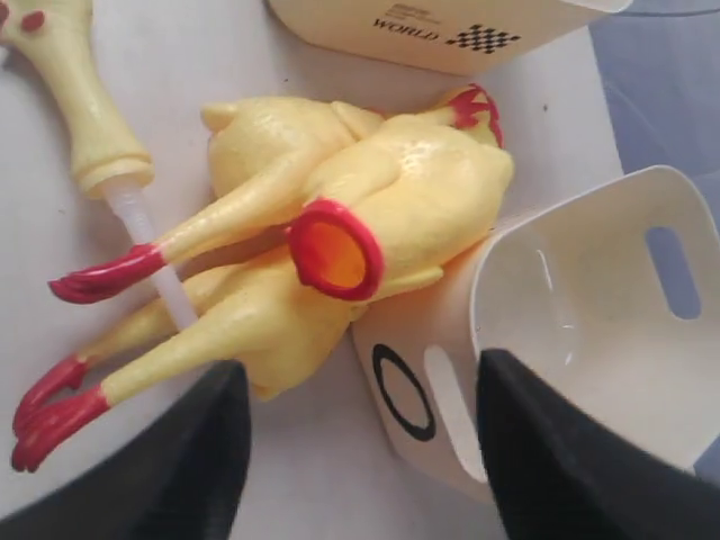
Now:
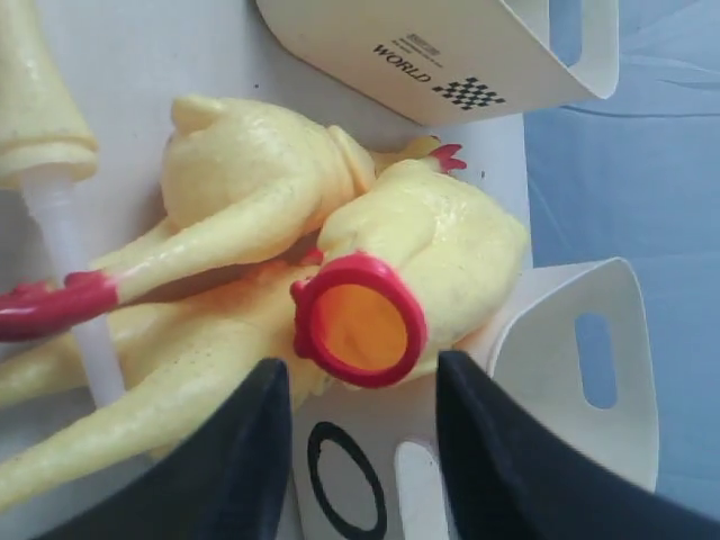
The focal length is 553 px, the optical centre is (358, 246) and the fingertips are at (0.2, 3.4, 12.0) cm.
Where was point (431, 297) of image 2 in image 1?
[385, 224]
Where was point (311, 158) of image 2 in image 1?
[308, 133]
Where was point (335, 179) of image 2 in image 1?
[336, 145]
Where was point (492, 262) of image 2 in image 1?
[457, 188]
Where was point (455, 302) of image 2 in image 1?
[412, 225]
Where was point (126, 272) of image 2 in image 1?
[167, 241]
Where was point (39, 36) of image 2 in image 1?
[99, 87]
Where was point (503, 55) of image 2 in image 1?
out of view
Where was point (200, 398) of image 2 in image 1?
[240, 322]
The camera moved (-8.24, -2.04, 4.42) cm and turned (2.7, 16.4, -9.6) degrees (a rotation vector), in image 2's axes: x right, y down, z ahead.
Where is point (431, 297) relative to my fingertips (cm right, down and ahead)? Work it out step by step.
In image 1: (385, 224)
Lens distortion: small
Without the rotation = (385, 224) rotated by (-2.7, -16.4, 9.6) degrees = (226, 241)
Disparity in x = 226 - 431 = -205 px
Pixels from centre = 226 - 358 = -132 px
Depth = (focal length × move right - pixels from centre × move ahead) / disparity = (553 × (-8.24) - (-132) × 4.42) / (-205) = (-4556.72 - (-583.44)) / (-205) = -3973.28 / (-205) = 19.4 cm
Right of the camera = (x - centre x) × depth / focal length = (431 - 358) × 19.4 / 553 = 2.6 cm
Down from the camera = (y - centre y) × depth / focal length = (297 - 246) × 19.4 / 553 = 1.8 cm
From the fingertips = (right, down, depth) - fingertips = (2.6, 1.8, 19.4) - (0.2, 3.4, 12.0) = (2.4, -1.6, 7.4) cm
Would closing now pinch that exact spot? no
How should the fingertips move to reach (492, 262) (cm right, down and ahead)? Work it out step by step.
In image 1: (457, 188)
Lens distortion: small
Without the rotation = (457, 188) rotated by (-2.7, -16.4, 9.6) degrees = (304, 219)
Disparity in x = 304 - 492 = -188 px
Pixels from centre = 304 - 358 = -54 px
Depth = (focal length × move right - pixels from centre × move ahead) / disparity = (553 × (-8.24) - (-54) × 4.42) / (-188) = (-4556.72 - (-238.68)) / (-188) = -4318.04 / (-188) = 23.0 cm
Right of the camera = (x - centre x) × depth / focal length = (492 - 358) × 23.0 / 553 = 5.6 cm
Down from the camera = (y - centre y) × depth / focal length = (262 - 246) × 23.0 / 553 = 0.7 cm
From the fingertips = (right, down, depth) - fingertips = (5.6, 0.7, 23.0) - (0.2, 3.4, 12.0) = (5.4, -2.7, 11.0) cm
Would closing now pinch that exact spot? no
